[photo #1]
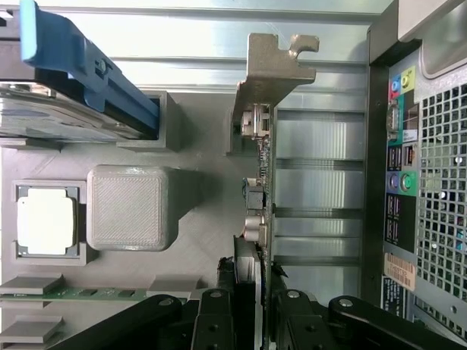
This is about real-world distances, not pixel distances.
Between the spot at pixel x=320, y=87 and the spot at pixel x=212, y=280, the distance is 0.180 metres.
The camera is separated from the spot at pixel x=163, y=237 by 0.098 metres.
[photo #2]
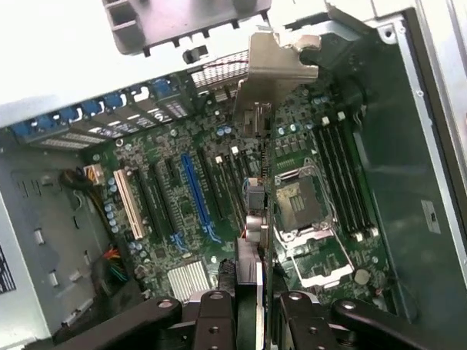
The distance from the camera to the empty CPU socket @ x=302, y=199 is 0.378 metres.
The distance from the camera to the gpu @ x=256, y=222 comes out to 0.150 metres.
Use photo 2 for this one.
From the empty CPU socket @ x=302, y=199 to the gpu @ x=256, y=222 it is 0.240 metres.
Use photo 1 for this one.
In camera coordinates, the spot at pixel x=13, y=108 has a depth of 0.114 metres.
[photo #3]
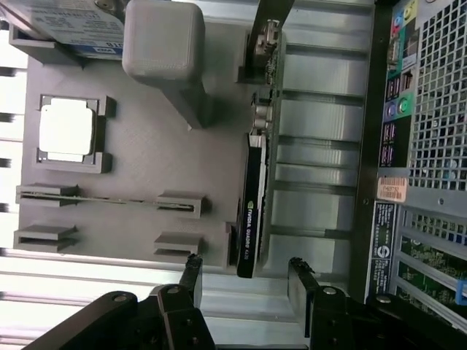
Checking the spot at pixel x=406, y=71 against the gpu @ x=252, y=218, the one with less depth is the gpu @ x=252, y=218.
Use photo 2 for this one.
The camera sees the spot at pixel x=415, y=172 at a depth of 0.262 metres.
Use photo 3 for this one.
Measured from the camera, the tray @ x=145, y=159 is 0.247 metres away.
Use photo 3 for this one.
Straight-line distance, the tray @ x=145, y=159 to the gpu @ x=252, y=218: 0.121 metres.
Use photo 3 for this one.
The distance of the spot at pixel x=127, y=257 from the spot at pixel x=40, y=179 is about 0.100 metres.
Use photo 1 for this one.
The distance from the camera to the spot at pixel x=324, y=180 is 0.245 metres.
